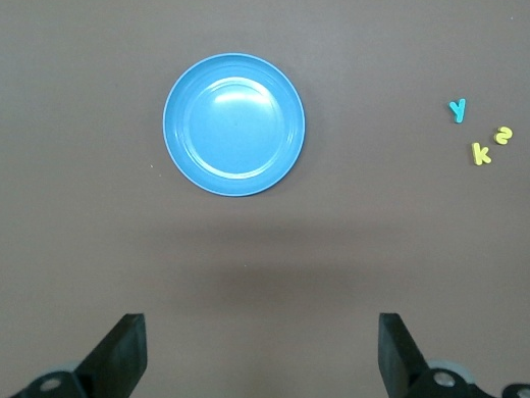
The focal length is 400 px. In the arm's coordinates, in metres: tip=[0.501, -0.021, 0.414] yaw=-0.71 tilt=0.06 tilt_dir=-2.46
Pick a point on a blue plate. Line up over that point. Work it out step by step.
Blue plate: at (234, 122)
Spot straight below the gripper: (284, 176)
Offset right in the picture ≈ -0.069 m
Offset up in the picture ≈ 0.077 m
Picture right, in the arm's axes = (cos(yaw), sin(yaw)) = (cos(-0.71), sin(-0.71)) = (0.758, -0.652)
Picture up, in the arm's axes = (-sin(yaw), cos(yaw)) = (0.652, 0.758)
Move = offset right × picture right + offset up × picture up = -0.069 × (0.758, -0.652) + 0.077 × (0.652, 0.758) = (-0.002, 0.103) m
New position = tip + move = (0.501, -0.021) + (-0.002, 0.103) = (0.499, 0.082) m
Length of the move = √((-0.002)² + 0.103²) = 0.103 m
Lined up before moving (within 0.02 m)? 0.103 ≥ 0.02, so no
